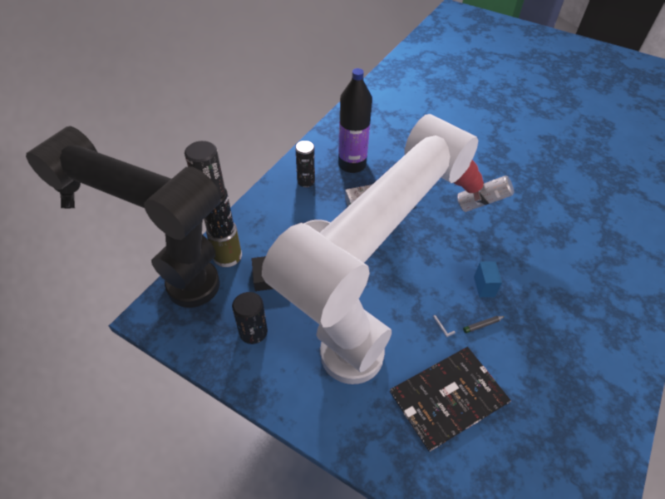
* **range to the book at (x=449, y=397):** 104.9 centimeters
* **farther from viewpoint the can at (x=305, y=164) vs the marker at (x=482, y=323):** the can
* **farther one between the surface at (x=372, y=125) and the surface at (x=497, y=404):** the surface at (x=372, y=125)
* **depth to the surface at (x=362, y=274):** 71.6 centimeters
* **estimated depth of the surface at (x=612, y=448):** 100.1 centimeters
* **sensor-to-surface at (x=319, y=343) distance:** 113.9 centimeters
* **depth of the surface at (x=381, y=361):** 107.8 centimeters
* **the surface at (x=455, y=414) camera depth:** 102.7 centimeters
